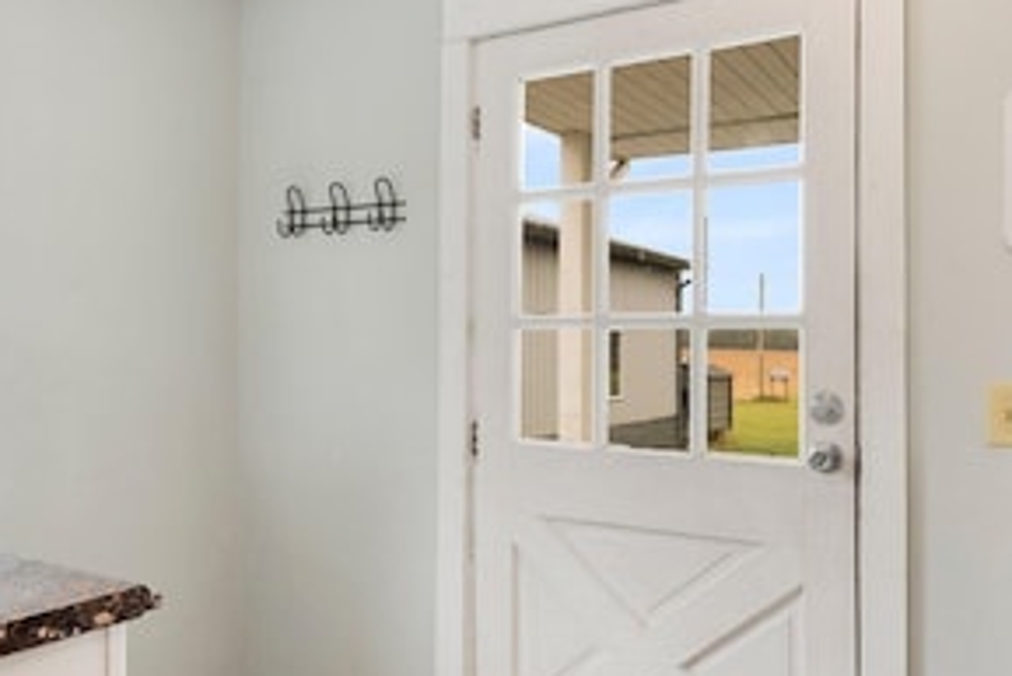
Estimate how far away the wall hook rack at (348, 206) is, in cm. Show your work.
Endpoints: (278, 213), (406, 203)
Real span ~ 36.0 cm
Span in the image = sqrt((406 - 278)**2 + (213 - 203)**2) = 128 px
Focal length ~ 930 px
Distance = focal length * real span / span in the image = 930 * 36.0 / 128 = 261.6 cm
